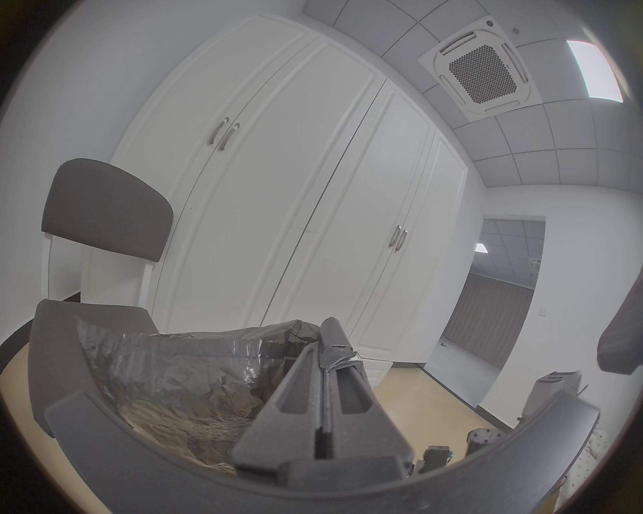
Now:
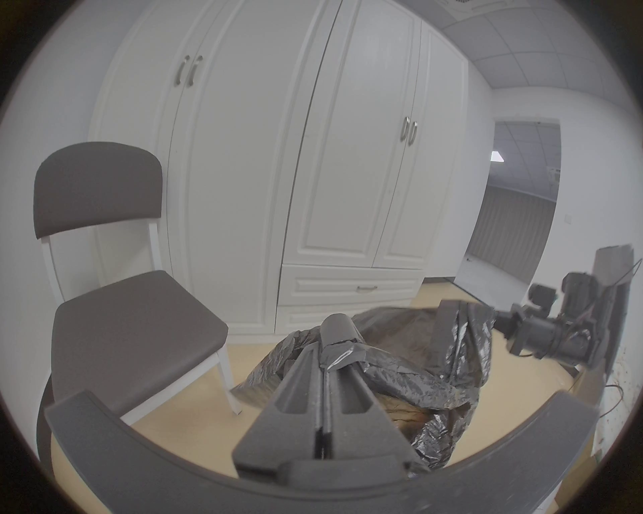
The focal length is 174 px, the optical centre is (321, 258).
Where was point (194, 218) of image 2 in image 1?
[187, 273]
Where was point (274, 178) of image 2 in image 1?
[269, 262]
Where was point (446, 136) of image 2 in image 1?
[432, 243]
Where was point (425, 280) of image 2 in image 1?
[394, 365]
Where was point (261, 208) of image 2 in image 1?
[250, 285]
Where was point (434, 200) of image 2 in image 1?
[409, 300]
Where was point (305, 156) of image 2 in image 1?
[301, 250]
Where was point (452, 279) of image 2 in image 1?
[423, 365]
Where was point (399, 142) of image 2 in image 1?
[386, 247]
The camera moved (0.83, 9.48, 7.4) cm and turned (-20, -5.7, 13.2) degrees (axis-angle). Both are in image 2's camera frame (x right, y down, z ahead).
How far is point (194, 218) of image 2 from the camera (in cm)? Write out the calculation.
Same point in image 1: (187, 273)
Lens distortion: too large to triangulate
Estimated depth ≈ 46.4 cm
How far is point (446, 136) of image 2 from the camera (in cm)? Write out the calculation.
Same point in image 1: (432, 243)
Lens distortion: too large to triangulate
Estimated depth ≈ 60.6 cm
